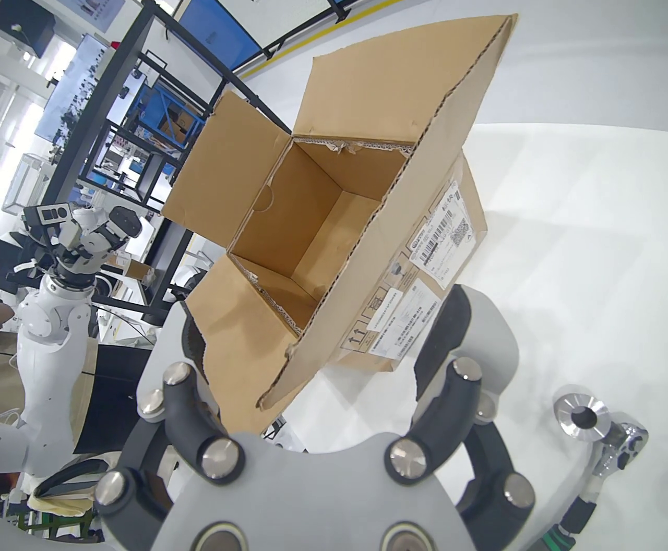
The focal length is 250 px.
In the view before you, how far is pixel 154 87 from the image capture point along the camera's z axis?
2475 mm

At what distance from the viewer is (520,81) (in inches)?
41.01

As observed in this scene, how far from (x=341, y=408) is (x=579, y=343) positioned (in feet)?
1.030

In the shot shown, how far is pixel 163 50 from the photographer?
2.561m

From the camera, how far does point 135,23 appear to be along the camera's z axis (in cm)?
54.4

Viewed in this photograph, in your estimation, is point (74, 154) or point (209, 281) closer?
point (209, 281)

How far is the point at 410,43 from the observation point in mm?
249

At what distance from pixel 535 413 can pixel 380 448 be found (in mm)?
294

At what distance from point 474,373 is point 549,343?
0.271 m

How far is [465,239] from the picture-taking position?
29.4 centimetres

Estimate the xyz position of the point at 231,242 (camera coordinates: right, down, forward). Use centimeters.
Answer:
(-16.3, -5.5, 42.6)

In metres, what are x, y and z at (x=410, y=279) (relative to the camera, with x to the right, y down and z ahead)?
(0.086, 0.006, 0.260)

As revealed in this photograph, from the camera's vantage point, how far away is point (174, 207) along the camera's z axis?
0.387 m

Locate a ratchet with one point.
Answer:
(599, 422)

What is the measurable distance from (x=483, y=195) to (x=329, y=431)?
1.385 feet

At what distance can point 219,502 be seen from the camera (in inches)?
2.01

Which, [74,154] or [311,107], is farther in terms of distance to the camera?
[74,154]

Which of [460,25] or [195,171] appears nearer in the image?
[460,25]
